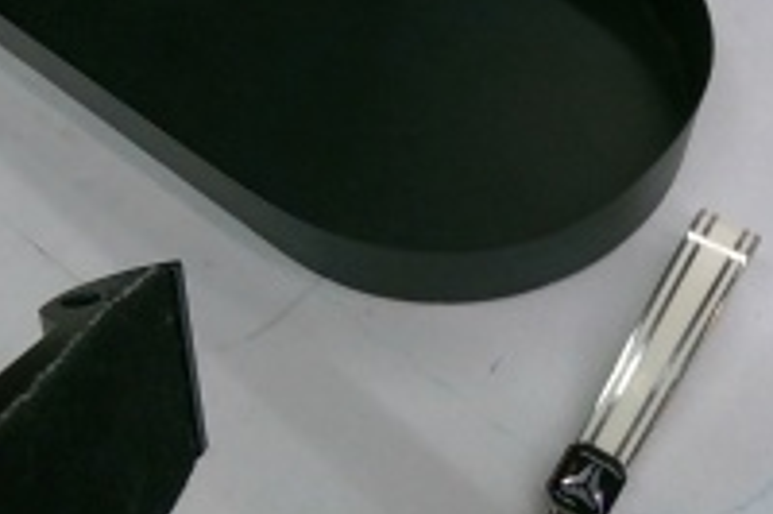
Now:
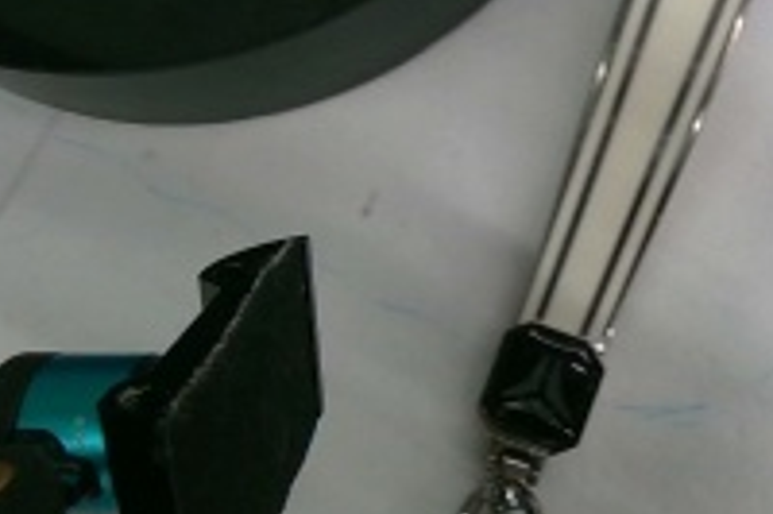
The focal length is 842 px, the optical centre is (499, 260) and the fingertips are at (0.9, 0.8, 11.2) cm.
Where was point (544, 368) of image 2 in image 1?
[590, 469]
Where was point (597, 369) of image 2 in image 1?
[622, 478]
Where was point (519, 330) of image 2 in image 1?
[577, 448]
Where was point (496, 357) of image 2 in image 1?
[559, 463]
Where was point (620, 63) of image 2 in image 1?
[655, 309]
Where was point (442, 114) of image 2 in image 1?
[549, 323]
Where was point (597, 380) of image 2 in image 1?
[621, 485]
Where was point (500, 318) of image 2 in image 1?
[566, 441]
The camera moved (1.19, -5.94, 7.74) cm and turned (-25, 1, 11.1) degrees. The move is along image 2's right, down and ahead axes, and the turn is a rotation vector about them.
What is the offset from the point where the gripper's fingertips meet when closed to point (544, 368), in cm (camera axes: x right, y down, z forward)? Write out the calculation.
Match in image 1: (590, 469)
Lens distortion: small
Without the rotation = (590, 469) rotated by (25, -1, -11.1) degrees = (577, 78)
Parallax in y = 78 - 368 = -290 px
Pixels from centre = 78 - 260 = -182 px
Depth = (focal length * move down - pixels from centre * move ahead) / parallax = (842 * (-5.94) - (-182) * 7.74) / (-290) = (-5001.48 - (-1408.68)) / (-290) = -3592.8 / (-290) = 12.4 cm
Right of the camera = (x - centre x) * depth / focal length = (544 - 499) * 12.4 / 842 = 0.7 cm
Down from the camera = (y - centre y) * depth / focal length = (368 - 260) * 12.4 / 842 = 1.6 cm
Offset = (right, down, depth) - fingertips = (0.7, 1.6, 12.4) - (0.9, 0.8, 11.2) = (-0.2, 0.8, 1.2) cm
Would closing now pinch that exact spot? maybe
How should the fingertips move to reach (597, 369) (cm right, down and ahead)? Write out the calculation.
Match in image 1: (622, 478)
Lens distortion: small
Without the rotation = (622, 478) rotated by (25, -1, -11.1) degrees = (609, 80)
Parallax in y = 80 - 369 = -289 px
Pixels from centre = 80 - 260 = -180 px
Depth = (focal length * move down - pixels from centre * move ahead) / parallax = (842 * (-5.94) - (-180) * 7.74) / (-289) = (-5001.48 - (-1393.2)) / (-289) = -3608.28 / (-289) = 12.5 cm
Right of the camera = (x - centre x) * depth / focal length = (597 - 499) * 12.5 / 842 = 1.5 cm
Down from the camera = (y - centre y) * depth / focal length = (369 - 260) * 12.5 / 842 = 1.6 cm
Offset = (right, down, depth) - fingertips = (1.5, 1.6, 12.5) - (0.9, 0.8, 11.2) = (0.6, 0.8, 1.3) cm
Would closing now pinch that exact spot? maybe
